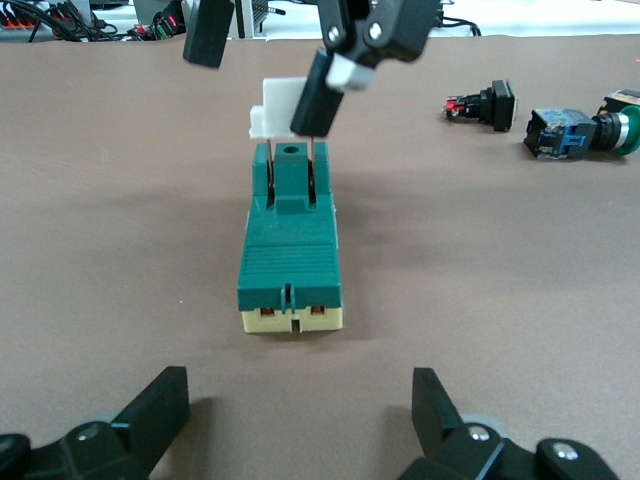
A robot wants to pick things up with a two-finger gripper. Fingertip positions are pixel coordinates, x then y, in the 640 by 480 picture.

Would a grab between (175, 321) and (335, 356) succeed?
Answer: No

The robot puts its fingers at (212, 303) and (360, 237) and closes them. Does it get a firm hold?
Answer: Yes

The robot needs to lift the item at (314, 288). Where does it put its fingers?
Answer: [[229, 231], [355, 230]]

